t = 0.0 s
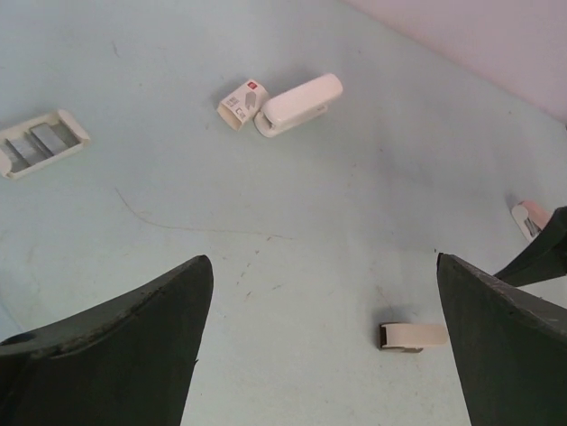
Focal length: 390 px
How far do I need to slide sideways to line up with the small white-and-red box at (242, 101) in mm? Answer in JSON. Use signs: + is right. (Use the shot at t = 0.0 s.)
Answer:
{"right_mm": -85}
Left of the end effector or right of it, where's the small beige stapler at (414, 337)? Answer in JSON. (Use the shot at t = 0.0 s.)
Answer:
{"result": "right"}
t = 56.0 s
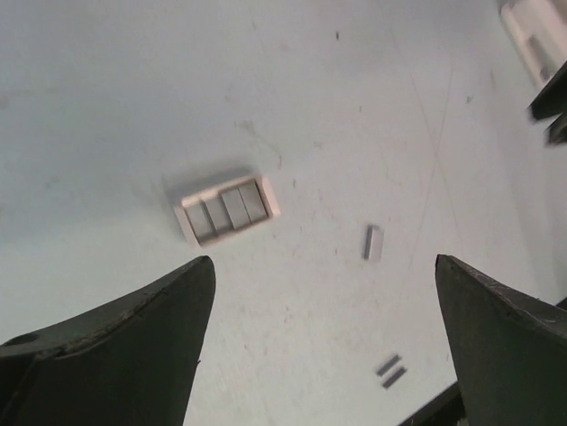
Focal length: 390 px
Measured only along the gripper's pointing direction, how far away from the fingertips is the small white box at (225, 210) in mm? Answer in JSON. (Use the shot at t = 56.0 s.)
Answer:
{"result_mm": 90}
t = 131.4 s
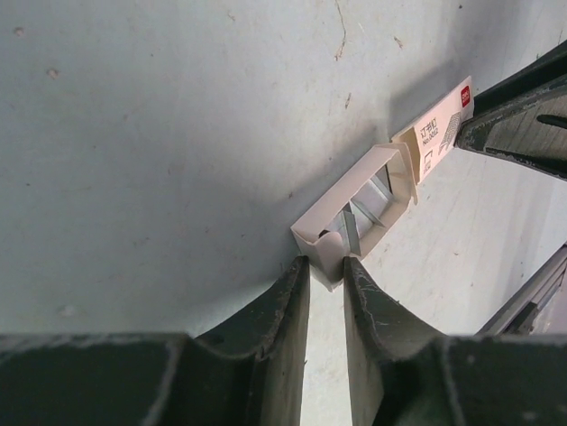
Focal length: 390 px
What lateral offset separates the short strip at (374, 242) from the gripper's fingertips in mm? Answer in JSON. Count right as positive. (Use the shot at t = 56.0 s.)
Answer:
{"right_mm": 40}
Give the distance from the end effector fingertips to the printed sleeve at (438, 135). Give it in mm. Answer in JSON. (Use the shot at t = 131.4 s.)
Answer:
{"result_mm": 81}
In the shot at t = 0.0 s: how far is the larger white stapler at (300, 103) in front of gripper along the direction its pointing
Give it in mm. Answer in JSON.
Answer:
{"result_mm": 268}
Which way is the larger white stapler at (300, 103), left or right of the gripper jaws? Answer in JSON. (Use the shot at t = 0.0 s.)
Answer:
{"result": "left"}
